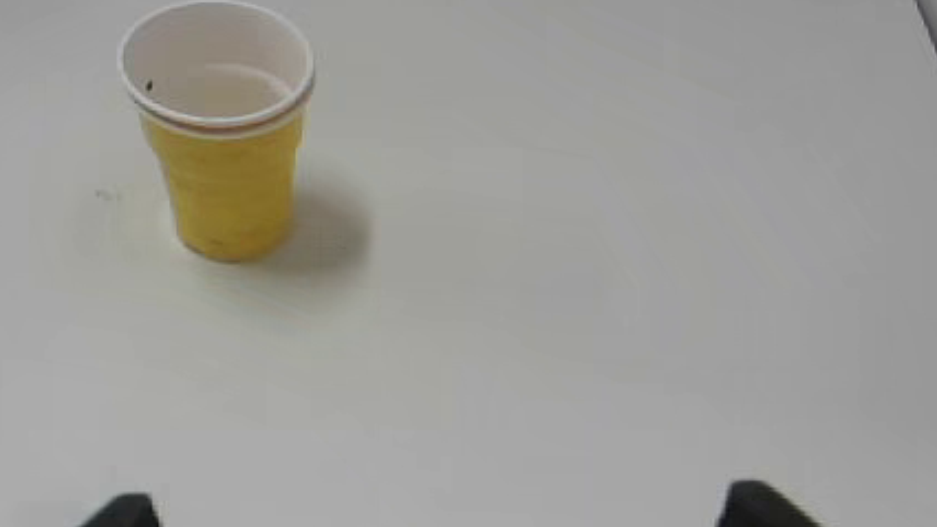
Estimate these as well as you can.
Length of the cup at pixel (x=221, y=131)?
Approximately 9.7 cm.

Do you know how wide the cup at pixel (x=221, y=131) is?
Approximately 6.0 cm.

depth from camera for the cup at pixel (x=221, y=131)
Approximately 37.6 cm.

